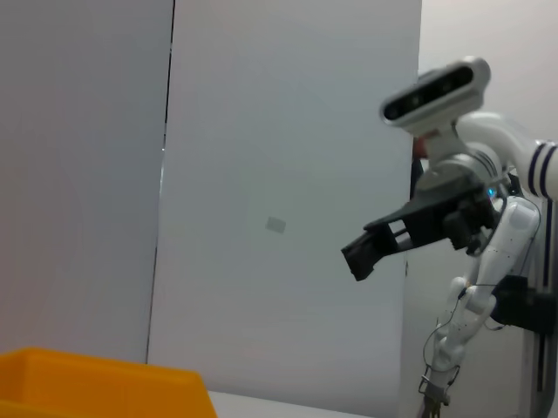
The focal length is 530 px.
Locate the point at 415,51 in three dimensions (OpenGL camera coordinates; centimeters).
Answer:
(21.5, 24.3, -81.2)

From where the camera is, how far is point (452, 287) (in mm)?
1988

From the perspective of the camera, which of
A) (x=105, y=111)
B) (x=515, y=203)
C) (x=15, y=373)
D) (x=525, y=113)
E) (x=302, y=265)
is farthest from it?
(x=525, y=113)

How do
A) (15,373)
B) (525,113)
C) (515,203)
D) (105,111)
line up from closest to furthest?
1. (15,373)
2. (105,111)
3. (515,203)
4. (525,113)

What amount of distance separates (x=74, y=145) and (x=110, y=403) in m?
0.319

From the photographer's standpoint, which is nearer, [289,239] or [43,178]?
[43,178]

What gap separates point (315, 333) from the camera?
0.811 m

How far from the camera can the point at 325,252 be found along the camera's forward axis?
819 mm

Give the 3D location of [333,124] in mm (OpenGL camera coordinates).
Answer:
(94, 135, -828)

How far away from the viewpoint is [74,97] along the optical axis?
0.649 m

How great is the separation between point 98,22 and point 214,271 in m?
0.398

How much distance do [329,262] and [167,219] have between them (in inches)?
10.69

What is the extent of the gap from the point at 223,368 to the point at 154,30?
0.540 meters

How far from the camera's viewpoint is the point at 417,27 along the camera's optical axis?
0.814 meters

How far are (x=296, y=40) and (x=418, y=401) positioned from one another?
176.0cm

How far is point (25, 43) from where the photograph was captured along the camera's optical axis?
1.855ft

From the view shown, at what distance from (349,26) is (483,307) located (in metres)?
1.285

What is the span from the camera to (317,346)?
0.808m

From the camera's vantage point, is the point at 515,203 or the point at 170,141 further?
the point at 515,203

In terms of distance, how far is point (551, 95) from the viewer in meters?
2.407

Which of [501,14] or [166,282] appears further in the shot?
[501,14]

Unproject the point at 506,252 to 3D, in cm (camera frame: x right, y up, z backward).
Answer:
(77.1, -13.4, -177.6)

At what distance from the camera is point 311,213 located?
0.827m
